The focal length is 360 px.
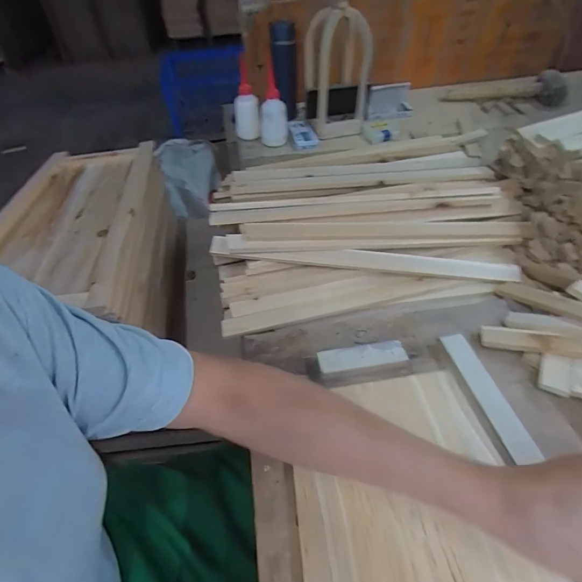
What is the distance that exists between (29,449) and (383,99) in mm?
1054

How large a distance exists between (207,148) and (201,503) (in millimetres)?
1156

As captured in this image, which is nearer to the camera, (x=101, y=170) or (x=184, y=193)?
(x=101, y=170)

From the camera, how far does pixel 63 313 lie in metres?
0.246

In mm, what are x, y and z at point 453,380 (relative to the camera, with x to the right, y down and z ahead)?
(189, 103, 422)

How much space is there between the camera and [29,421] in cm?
21.4

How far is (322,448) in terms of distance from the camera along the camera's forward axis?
0.923 ft

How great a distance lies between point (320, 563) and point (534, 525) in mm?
181

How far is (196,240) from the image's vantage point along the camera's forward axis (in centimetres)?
95.9

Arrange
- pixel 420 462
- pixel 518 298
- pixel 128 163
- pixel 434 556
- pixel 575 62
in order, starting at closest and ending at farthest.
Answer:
pixel 420 462 → pixel 434 556 → pixel 518 298 → pixel 128 163 → pixel 575 62

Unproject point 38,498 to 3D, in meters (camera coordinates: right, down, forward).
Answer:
(-0.150, 0.123, 0.216)

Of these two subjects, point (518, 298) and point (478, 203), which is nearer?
point (518, 298)

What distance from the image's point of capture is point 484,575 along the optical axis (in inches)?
11.86

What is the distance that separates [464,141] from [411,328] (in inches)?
23.54

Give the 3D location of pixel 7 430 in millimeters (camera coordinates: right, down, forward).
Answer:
(-159, 79, 205)

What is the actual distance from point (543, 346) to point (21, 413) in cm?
50.4

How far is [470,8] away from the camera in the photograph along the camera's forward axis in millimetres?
958

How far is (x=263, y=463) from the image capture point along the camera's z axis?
382 millimetres

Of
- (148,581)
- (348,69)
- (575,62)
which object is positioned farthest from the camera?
(575,62)

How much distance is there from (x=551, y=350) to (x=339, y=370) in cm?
24.7

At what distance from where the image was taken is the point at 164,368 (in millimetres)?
272

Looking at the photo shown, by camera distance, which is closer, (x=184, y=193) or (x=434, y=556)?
(x=434, y=556)

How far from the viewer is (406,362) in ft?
1.452
